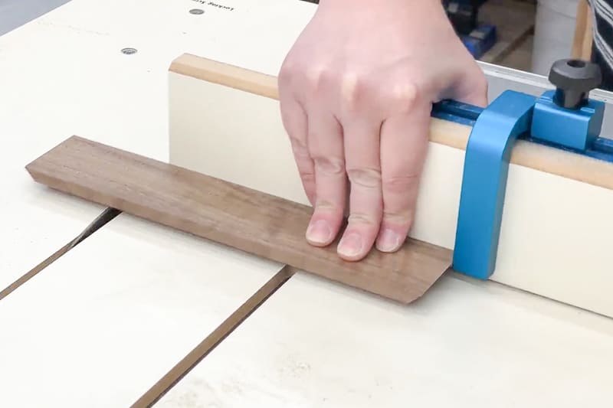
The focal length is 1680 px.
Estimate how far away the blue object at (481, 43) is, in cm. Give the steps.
Edge pixels: (467, 49), (496, 27)
Actual size ≈ 3.9 cm
Size in the image = √((496 − 467)² + (49 − 27)²) = 36 px
Distance = focal length × actual size / size in the image = 1680 × 3.9 / 36 = 182.0 cm
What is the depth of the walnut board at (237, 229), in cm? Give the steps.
Edge pixels: (39, 157), (435, 278)
Actual size ≈ 21.5 cm
Size in the image = √((435 − 39)² + (278 − 157)²) = 414 px
Distance = focal length × actual size / size in the image = 1680 × 21.5 / 414 = 87.2 cm
